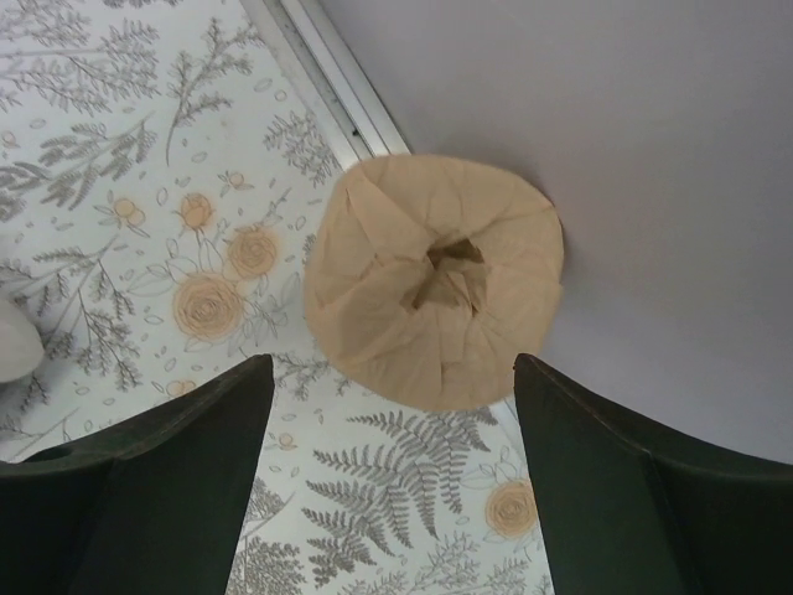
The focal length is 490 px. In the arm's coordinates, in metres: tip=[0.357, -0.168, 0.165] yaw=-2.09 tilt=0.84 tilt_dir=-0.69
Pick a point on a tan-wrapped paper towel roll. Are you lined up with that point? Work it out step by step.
Tan-wrapped paper towel roll: at (434, 272)
Going straight down, the gripper lands at: (374, 347)
Gap right in the image ~ 0.025 m
Gap up in the image ~ 0.029 m
Image right, in the arm's axes = (cos(yaw), sin(yaw)) = (cos(-2.09), sin(-2.09)) = (-0.496, -0.868)
Image up, in the arm's axes = (-sin(yaw), cos(yaw)) = (0.868, -0.496)
Move = gap right * image right + gap up * image up = 0.025 * (-0.496, -0.868) + 0.029 * (0.868, -0.496) = (0.013, -0.036) m
Goal = tip + move = (0.357, -0.168) + (0.013, -0.036) = (0.370, -0.204) m
Length of the move = sqrt(0.013**2 + (-0.036)**2) = 0.038 m
Lined up (within 0.02 m)? 0.038 >= 0.02, so no
